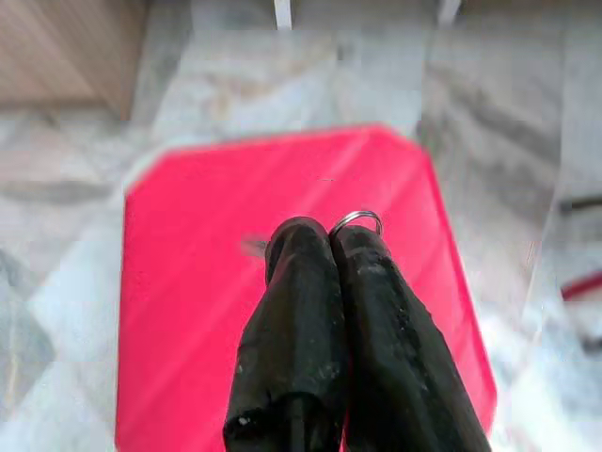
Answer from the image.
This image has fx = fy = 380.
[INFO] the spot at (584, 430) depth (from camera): 60.8 cm
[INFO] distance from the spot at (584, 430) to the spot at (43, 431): 90.5 cm
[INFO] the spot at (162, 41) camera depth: 91.4 cm
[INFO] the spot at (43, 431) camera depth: 65.0 cm
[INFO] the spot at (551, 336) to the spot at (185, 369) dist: 66.8 cm
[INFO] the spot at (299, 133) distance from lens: 82.2 cm
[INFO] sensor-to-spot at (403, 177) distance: 30.9 cm
